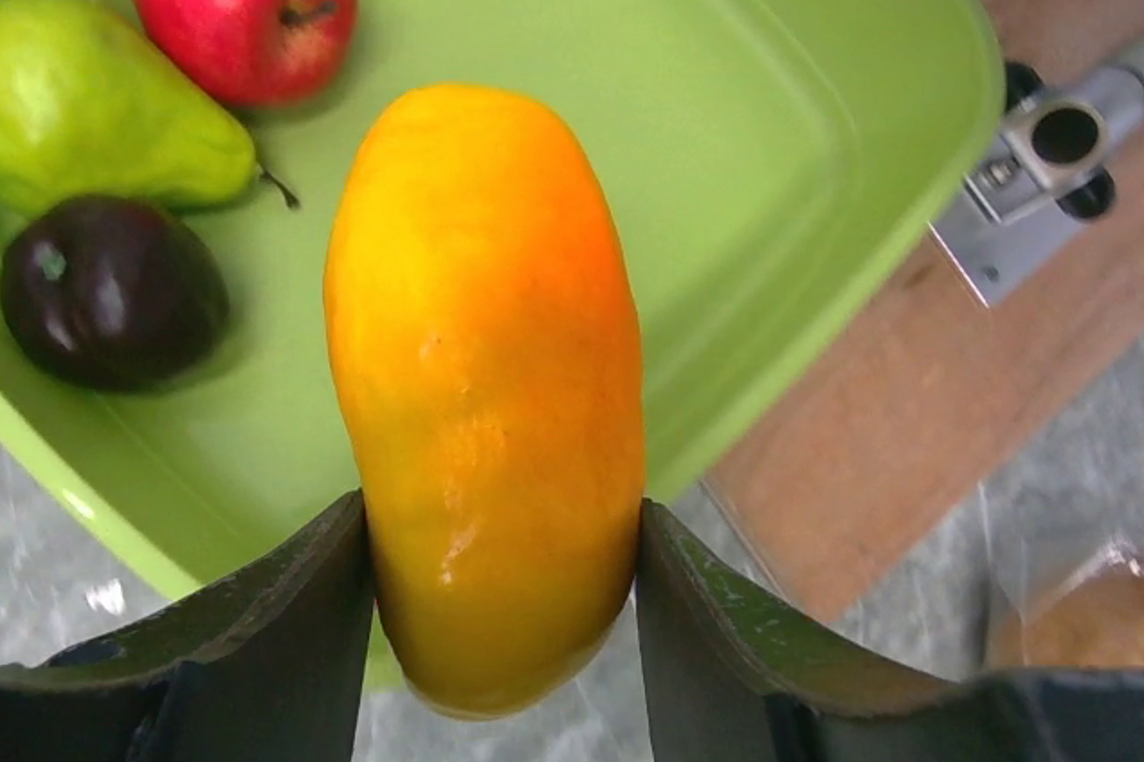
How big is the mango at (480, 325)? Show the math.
True size: about 10.9 cm
Endpoints: (434, 85), (551, 691)
Size in pixels = sqrt((551 - 434)^2 + (691 - 85)^2) = 617 px
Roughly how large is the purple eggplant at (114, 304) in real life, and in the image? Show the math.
True size: about 5.9 cm
Endpoints: (114, 197), (114, 390)
Size in pixels = 390 - 197 = 193 px
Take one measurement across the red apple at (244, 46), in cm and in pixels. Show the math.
True size: about 6.4 cm
Endpoints: (157, 46), (346, 46)
Size in pixels = 346 - 157 = 189 px
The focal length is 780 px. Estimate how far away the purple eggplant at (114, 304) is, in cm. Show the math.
Depth = focal length * true size / size in pixels = 780 * 5.9 / 193 = 23.8 cm
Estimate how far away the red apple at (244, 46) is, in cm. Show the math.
Depth = focal length * true size / size in pixels = 780 * 6.4 / 189 = 26.4 cm
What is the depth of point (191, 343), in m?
0.247
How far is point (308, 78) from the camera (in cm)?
28.4
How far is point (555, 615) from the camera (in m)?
0.125
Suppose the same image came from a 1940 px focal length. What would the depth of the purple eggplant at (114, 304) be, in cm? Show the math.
Depth = focal length * true size / size in pixels = 1940 * 5.9 / 193 = 59.3 cm
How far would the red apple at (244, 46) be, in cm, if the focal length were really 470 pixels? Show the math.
Depth = focal length * true size / size in pixels = 470 * 6.4 / 189 = 15.9 cm
